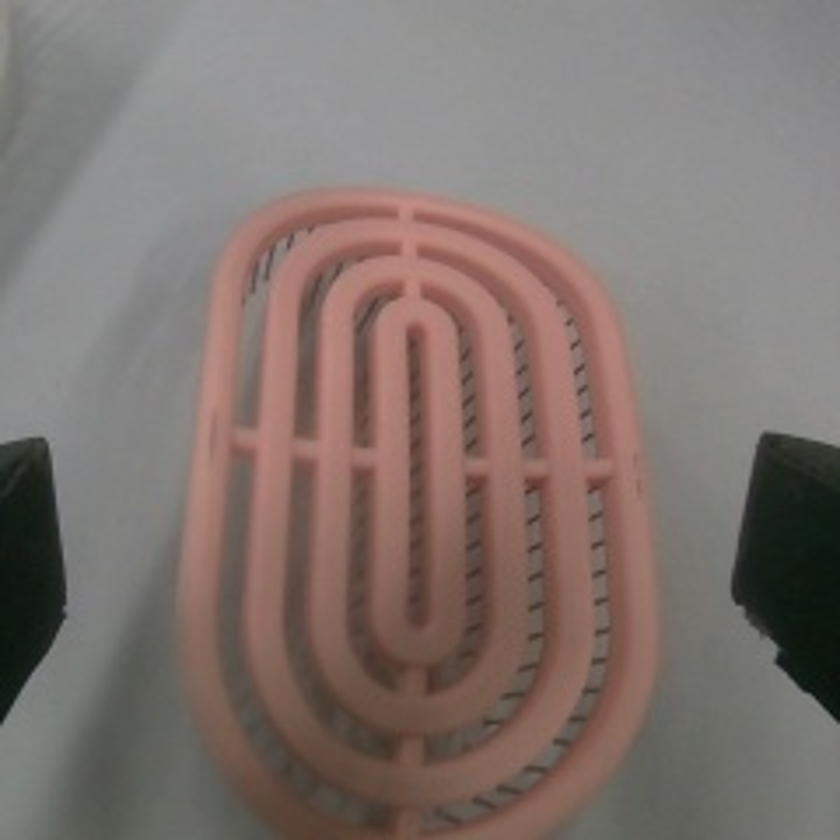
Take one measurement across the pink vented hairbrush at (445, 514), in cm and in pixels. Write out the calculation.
Actual size ~ 7.0 cm
Edge pixels: (190, 514), (645, 514)
Size in the image = 645 - 190 = 455 px
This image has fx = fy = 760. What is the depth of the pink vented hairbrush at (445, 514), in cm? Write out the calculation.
Depth = focal length * actual size / size in the image = 760 * 7.0 / 455 = 11.7 cm
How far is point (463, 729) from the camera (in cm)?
11.3
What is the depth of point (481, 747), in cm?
11.0
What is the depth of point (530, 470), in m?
0.12
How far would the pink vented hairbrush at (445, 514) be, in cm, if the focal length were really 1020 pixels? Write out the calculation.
Depth = focal length * actual size / size in the image = 1020 * 7.0 / 455 = 15.7 cm
